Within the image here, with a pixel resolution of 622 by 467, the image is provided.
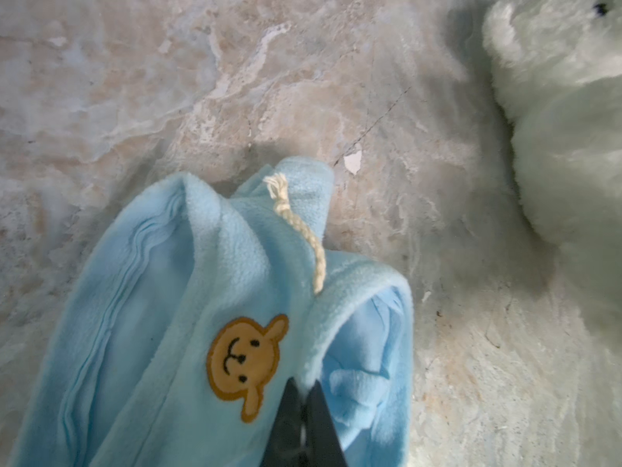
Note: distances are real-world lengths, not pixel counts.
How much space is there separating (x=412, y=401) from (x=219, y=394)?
14.5 cm

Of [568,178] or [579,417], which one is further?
[579,417]

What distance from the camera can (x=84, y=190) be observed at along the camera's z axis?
0.131 metres

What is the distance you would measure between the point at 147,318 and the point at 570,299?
0.382m

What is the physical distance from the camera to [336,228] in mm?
187

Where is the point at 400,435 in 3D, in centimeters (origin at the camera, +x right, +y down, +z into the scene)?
(4.6, 9.8, 13.6)

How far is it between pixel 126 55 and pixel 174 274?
12.8 cm

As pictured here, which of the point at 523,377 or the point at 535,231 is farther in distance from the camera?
the point at 535,231

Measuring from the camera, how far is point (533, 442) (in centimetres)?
22.2

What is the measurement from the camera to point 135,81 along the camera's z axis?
0.152 meters

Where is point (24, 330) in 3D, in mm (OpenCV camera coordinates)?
(-131, 41, 112)

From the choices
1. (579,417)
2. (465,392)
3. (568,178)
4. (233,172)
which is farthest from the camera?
(579,417)

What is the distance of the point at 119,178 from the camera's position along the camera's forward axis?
0.456 feet

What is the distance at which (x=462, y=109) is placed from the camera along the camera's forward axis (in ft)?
0.891

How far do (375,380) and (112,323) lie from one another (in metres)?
0.131

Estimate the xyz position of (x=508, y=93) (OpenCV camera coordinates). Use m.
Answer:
(0.198, -0.131, 0.277)

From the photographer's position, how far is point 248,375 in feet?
0.327

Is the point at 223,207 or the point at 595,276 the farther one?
the point at 595,276

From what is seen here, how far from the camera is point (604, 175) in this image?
208mm

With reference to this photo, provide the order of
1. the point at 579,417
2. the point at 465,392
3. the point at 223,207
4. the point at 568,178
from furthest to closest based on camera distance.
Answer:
the point at 579,417, the point at 568,178, the point at 465,392, the point at 223,207

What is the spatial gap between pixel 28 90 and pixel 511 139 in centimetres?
39.6

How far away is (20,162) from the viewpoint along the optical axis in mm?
123
